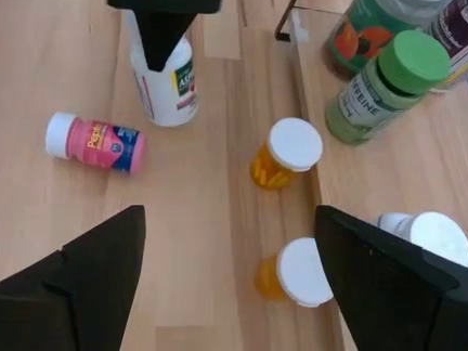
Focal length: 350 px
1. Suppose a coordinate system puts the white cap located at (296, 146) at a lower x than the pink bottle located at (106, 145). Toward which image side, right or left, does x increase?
left
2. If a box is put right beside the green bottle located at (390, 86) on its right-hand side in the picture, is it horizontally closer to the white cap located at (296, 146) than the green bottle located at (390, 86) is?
no
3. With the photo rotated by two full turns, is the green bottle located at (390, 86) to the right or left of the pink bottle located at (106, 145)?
right
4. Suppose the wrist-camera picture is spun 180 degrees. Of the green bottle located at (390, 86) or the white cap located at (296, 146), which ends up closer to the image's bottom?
the green bottle
